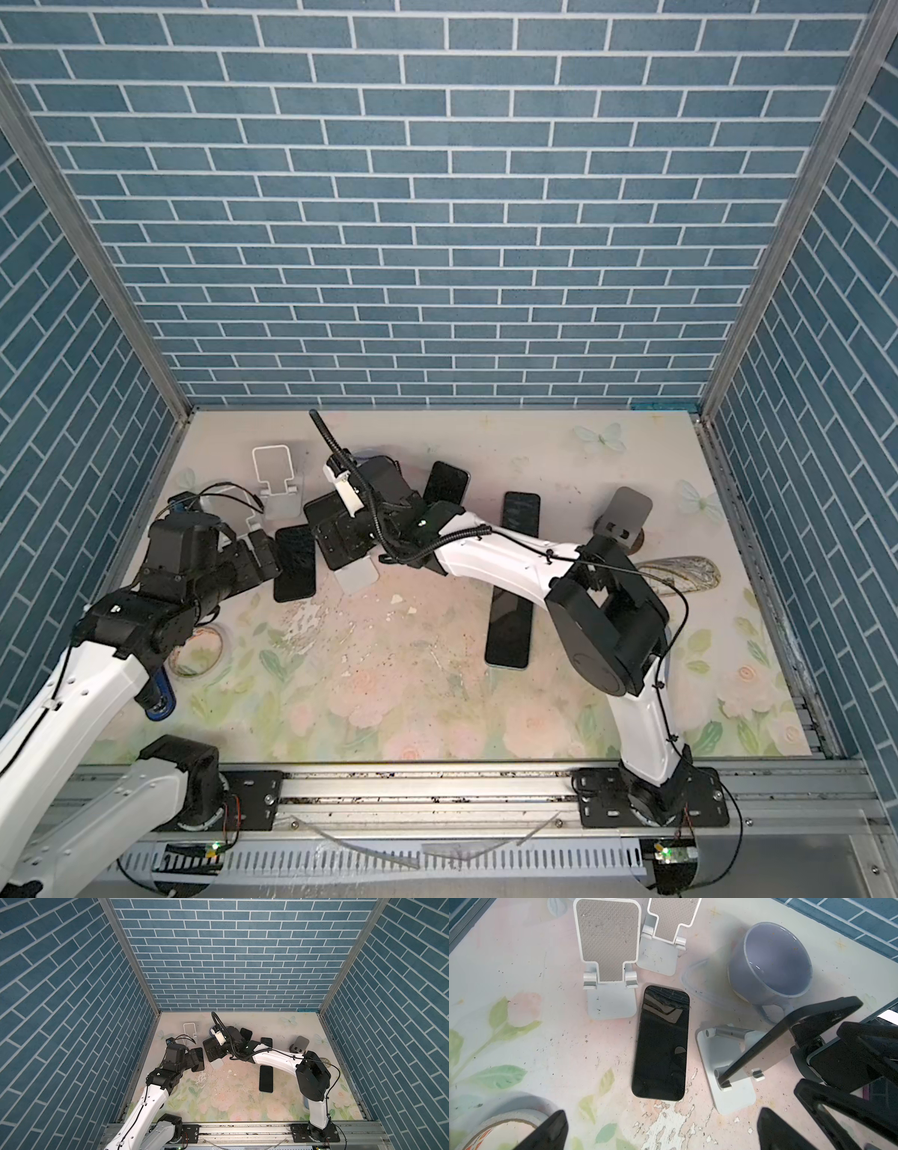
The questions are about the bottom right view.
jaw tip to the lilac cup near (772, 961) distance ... 13.3 in.
